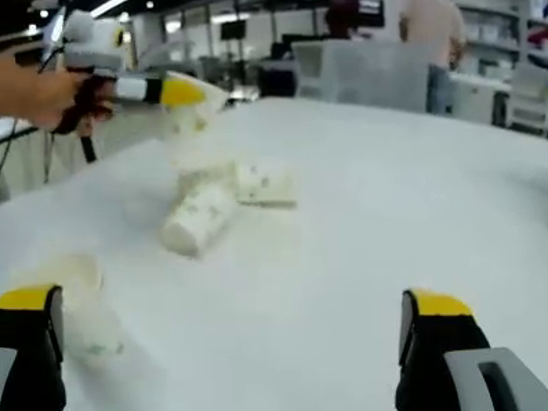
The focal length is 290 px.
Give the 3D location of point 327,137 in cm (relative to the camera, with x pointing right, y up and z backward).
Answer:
(14.1, 17.1, -73.0)

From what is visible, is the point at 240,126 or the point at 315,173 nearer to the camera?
the point at 315,173

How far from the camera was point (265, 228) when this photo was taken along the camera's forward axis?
399mm

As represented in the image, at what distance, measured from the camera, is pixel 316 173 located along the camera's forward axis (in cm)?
54.6

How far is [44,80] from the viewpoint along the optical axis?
0.236m

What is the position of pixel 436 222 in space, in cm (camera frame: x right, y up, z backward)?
(24.1, -3.3, -38.5)

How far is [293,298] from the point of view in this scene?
0.289m

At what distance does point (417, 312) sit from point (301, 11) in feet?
19.277

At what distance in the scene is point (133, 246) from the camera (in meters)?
0.358

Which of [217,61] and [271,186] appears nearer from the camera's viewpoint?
[271,186]

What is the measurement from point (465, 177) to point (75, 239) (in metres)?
0.703

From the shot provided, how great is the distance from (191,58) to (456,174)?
228.09 inches

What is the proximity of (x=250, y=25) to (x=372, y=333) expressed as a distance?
19.681 feet

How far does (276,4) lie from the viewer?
184.51 inches

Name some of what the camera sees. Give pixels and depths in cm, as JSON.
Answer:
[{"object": "loose cup", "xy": [79, 304], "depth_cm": 15.9}]

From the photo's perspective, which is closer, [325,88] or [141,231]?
[141,231]

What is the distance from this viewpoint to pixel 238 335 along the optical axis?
25.0 cm

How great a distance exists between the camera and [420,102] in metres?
0.947
